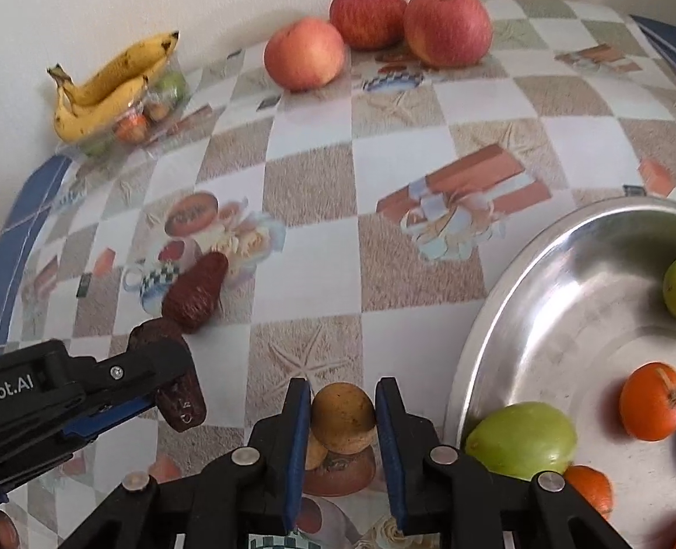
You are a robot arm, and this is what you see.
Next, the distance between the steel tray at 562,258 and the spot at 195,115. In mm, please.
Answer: 369
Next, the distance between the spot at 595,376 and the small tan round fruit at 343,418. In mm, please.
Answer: 125
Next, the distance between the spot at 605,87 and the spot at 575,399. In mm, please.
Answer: 242
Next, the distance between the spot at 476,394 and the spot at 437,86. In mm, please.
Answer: 229
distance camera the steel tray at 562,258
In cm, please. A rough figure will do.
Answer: 14
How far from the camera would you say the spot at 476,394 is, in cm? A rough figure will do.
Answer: 13
